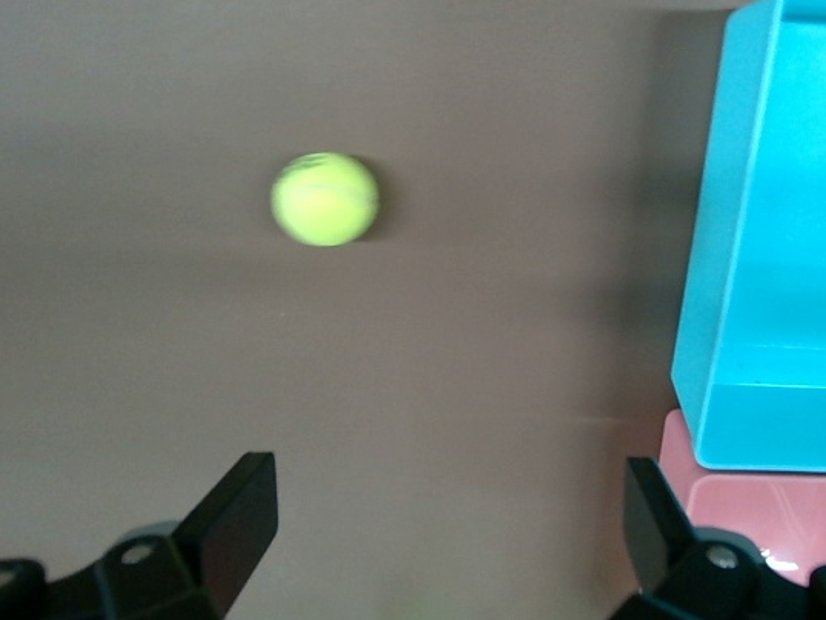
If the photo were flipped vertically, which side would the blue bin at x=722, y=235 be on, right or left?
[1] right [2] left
1
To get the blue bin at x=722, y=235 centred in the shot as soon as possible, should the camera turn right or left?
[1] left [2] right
2
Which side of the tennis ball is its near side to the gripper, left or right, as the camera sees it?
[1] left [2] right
2
